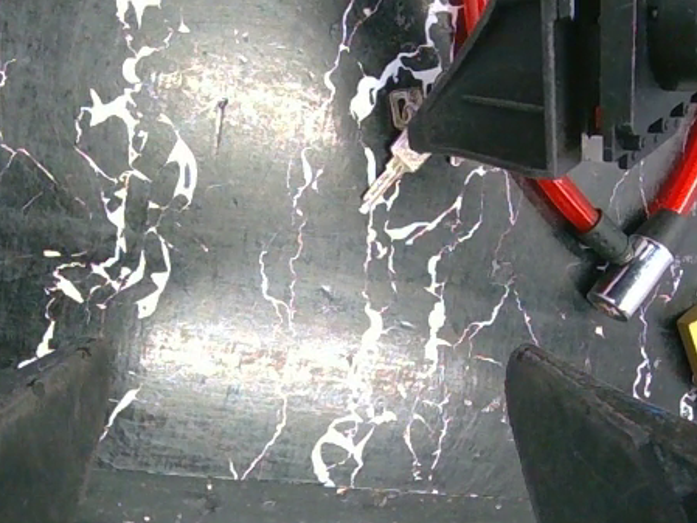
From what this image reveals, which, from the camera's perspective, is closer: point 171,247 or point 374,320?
point 171,247

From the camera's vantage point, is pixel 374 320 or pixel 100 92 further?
pixel 374 320

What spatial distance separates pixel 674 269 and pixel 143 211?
0.937 feet

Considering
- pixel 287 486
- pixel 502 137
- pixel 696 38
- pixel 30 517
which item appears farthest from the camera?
pixel 287 486

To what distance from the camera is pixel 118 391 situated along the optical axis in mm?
287

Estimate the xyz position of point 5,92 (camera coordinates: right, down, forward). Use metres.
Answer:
(-0.137, -0.067, 0.261)

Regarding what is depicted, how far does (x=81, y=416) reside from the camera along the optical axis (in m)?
0.131

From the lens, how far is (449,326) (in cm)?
33.7

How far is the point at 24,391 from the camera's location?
0.349 feet

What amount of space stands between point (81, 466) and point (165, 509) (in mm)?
191

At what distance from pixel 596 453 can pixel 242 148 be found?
223mm

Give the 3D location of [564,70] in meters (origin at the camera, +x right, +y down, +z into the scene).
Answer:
(0.069, -0.061, 0.219)

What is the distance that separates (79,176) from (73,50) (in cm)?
5.0

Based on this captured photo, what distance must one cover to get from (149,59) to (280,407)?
0.165 m

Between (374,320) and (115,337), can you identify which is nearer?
(115,337)

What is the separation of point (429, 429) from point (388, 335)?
0.179 ft

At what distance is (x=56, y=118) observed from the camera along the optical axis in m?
0.268

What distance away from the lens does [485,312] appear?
0.342 m

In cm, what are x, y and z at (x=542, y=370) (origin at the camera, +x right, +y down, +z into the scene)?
(3.7, 2.1, 12.9)

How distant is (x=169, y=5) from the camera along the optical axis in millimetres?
278

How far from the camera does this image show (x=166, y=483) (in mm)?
301

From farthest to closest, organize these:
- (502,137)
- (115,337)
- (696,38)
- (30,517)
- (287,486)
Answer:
(287,486), (115,337), (502,137), (696,38), (30,517)

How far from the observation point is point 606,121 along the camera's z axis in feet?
0.705
